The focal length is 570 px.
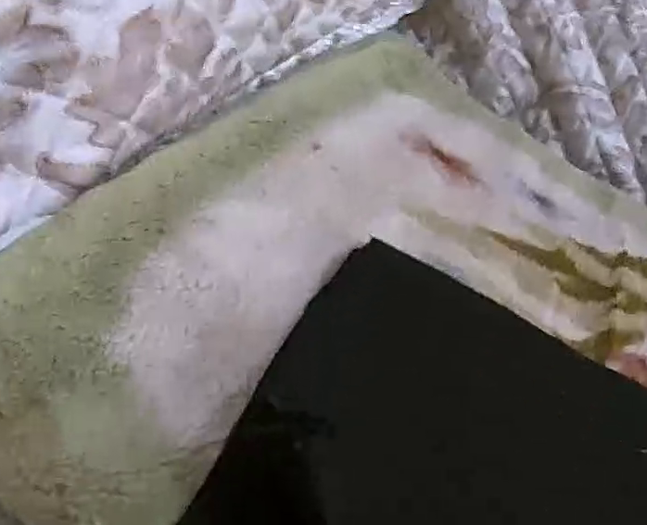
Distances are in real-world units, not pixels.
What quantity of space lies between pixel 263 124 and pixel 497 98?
0.295m

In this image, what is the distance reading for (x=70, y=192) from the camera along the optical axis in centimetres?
20.6

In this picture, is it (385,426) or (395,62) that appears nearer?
(385,426)

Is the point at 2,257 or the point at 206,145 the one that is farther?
the point at 206,145

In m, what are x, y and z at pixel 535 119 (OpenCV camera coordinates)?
(0.185, -0.138, 0.482)

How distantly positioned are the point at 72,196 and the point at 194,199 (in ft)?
0.160

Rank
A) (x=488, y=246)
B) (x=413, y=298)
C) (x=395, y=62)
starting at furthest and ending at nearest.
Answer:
(x=395, y=62)
(x=488, y=246)
(x=413, y=298)

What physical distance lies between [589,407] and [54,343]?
0.594ft

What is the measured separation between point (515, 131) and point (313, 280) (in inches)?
12.54

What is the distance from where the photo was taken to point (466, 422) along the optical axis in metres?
0.165

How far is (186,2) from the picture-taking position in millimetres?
229

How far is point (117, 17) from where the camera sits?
19.9 cm

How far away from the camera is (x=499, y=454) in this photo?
160 mm

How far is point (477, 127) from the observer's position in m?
0.411

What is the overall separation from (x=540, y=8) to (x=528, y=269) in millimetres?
299

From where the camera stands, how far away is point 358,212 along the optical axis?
24.1cm

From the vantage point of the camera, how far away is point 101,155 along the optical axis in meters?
0.214

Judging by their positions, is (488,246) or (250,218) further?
(488,246)

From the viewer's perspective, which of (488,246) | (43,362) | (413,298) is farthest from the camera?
(488,246)

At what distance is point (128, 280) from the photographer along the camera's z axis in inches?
6.68

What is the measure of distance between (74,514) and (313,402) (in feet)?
0.231

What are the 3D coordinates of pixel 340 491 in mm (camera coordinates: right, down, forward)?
(4, 57, 135)

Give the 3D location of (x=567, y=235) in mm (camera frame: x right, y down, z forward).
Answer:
(144, -22, 322)
